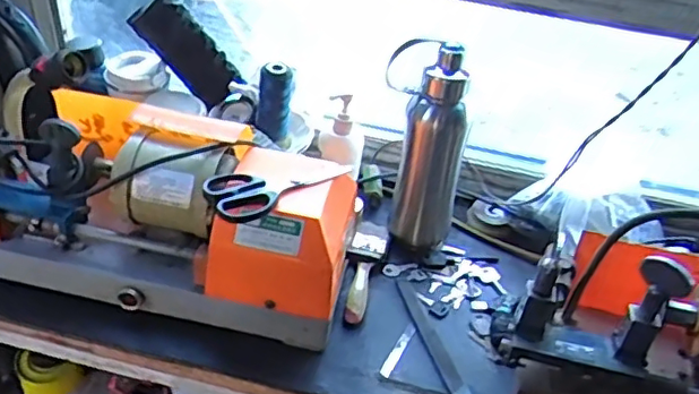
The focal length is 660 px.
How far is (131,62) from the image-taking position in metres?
0.845

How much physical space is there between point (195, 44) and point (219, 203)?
0.320 m

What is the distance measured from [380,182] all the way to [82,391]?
1.669 feet

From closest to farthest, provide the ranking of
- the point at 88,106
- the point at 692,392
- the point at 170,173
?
the point at 692,392
the point at 170,173
the point at 88,106

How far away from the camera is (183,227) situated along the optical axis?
707 mm

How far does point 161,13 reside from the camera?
2.701 ft

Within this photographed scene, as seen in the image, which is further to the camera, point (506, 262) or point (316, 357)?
point (506, 262)

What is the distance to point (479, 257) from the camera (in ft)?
2.663

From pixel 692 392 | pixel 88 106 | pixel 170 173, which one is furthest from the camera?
pixel 88 106

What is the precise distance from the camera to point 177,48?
0.859 metres

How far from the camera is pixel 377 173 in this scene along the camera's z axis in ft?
2.860

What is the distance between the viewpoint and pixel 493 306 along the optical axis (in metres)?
0.761

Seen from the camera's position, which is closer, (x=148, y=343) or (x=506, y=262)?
(x=148, y=343)

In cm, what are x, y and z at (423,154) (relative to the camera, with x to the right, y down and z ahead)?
(8.4, -4.8, 74.8)

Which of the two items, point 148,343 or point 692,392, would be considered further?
point 148,343

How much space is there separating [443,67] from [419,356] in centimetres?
30.4

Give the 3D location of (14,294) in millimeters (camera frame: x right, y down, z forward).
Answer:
(-367, 107, 724)

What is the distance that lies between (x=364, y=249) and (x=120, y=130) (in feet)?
1.049

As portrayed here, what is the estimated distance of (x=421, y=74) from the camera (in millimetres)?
695

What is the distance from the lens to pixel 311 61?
2.916 ft

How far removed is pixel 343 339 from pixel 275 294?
0.326 feet

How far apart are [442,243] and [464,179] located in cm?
9.4

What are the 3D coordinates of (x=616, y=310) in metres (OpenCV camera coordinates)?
(0.286, 0.121, 0.707)
